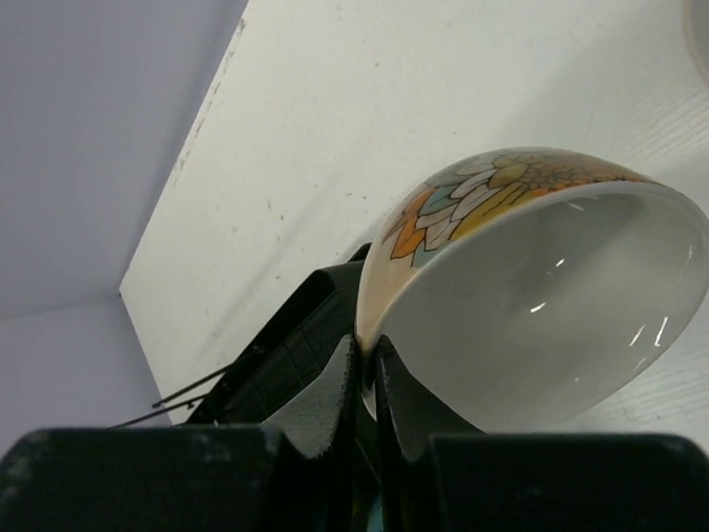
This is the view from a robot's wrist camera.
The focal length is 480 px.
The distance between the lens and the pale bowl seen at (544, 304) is 18.6 cm.
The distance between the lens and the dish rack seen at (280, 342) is 47.5 cm.
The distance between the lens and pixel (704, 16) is 21.3 cm.
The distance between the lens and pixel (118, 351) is 96.6 cm.
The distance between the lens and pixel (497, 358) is 18.7 cm.
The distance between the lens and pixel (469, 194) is 12.3 cm.
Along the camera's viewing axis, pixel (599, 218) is 16.4 cm out.
